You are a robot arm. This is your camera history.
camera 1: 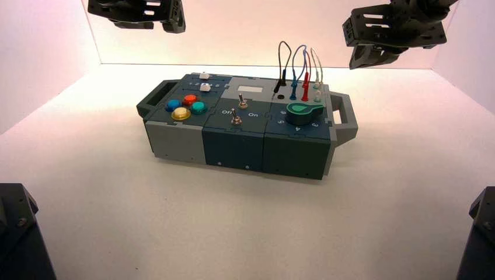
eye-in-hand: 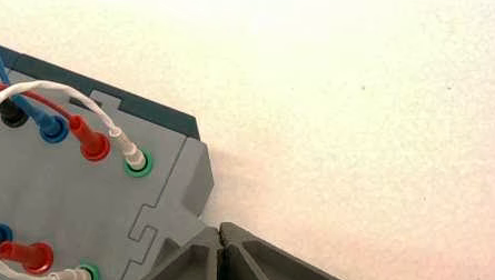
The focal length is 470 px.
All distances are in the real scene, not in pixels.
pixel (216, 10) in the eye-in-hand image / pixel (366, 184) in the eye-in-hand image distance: 16 centimetres.
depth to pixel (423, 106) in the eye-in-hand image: 31 centimetres.
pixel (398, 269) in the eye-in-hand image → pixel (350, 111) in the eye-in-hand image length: 10 centimetres.
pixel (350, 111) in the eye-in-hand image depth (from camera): 31 centimetres.
